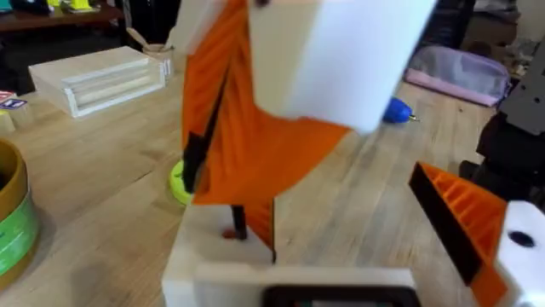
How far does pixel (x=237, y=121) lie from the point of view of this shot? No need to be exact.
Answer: roughly 11 centimeters
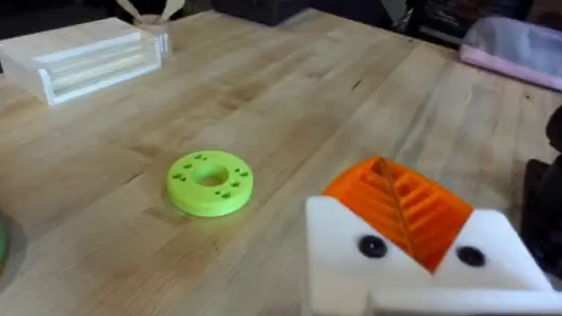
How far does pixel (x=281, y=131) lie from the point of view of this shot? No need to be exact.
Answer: roughly 53 centimeters
